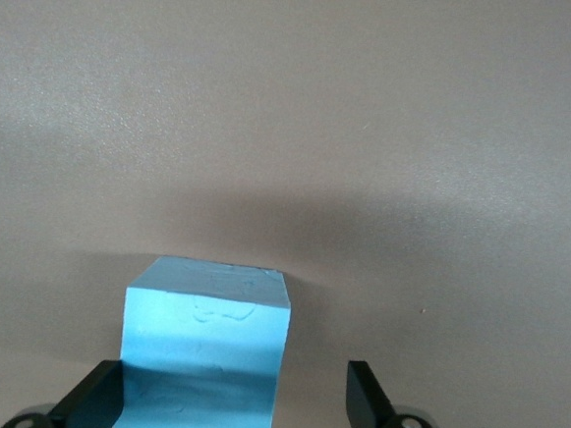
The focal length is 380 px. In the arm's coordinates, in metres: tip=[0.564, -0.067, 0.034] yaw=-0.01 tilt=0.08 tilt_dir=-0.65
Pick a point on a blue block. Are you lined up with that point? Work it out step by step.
Blue block: at (207, 323)
Where the gripper would land: (235, 383)
Gap right in the picture ≈ -0.009 m
Gap up in the picture ≈ 0.035 m
Picture right, in the arm's axes = (cos(yaw), sin(yaw)) = (cos(-0.01), sin(-0.01)) = (1.000, -0.010)
Picture up, in the arm's axes = (-sin(yaw), cos(yaw)) = (0.010, 1.000)
Move = gap right × picture right + gap up × picture up = -0.009 × (1.000, -0.010) + 0.035 × (0.010, 1.000) = (-0.009, 0.035) m
New position = tip + move = (0.564, -0.067) + (-0.009, 0.035) = (0.555, -0.032) m
Length of the move = √((-0.009)² + 0.035²) = 0.036 m
Lined up (within 0.02 m)? 0.036 ≥ 0.02, so no
